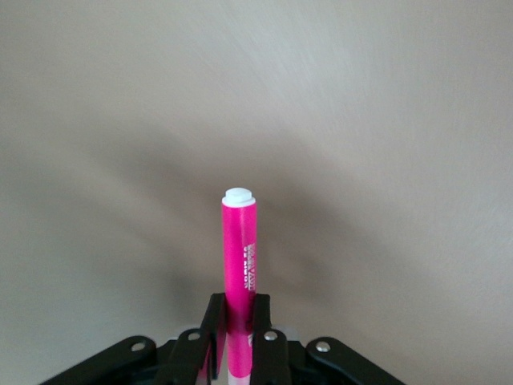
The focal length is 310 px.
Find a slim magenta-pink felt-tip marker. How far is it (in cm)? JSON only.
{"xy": [239, 257], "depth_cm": 14.5}
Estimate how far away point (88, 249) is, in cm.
21.2
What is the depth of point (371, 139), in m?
0.18
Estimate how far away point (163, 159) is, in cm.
19.3
